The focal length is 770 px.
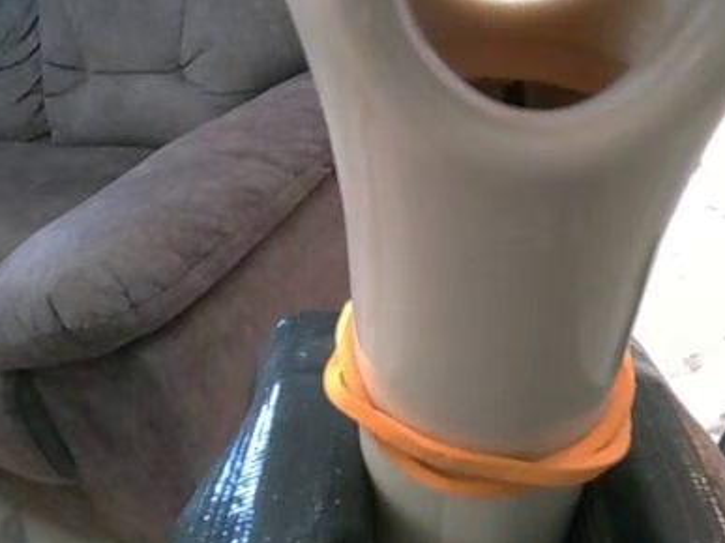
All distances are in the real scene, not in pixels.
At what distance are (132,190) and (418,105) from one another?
83.8 centimetres

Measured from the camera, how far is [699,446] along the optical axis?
2.93 inches

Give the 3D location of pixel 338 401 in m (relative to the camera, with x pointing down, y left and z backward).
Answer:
(0.011, 0.002, -0.062)

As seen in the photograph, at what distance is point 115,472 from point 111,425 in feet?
0.273

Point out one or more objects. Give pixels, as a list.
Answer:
- orange rubber band [480, 469]

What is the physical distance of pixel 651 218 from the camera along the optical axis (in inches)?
2.81

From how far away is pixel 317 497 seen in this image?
0.062m

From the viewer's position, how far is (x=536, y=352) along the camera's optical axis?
0.074 meters

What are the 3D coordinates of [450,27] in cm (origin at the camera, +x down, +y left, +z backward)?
(-2.3, -0.8, -7.2)

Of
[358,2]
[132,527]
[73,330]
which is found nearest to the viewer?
[358,2]

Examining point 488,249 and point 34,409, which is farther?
point 34,409

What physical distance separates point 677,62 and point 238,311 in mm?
791

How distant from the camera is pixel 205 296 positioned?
0.789 metres

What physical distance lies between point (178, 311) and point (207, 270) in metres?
0.052

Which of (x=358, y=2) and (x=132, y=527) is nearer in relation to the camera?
(x=358, y=2)

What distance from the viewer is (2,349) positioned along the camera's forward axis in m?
0.772

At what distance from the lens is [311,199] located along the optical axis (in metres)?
0.923

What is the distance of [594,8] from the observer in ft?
0.224
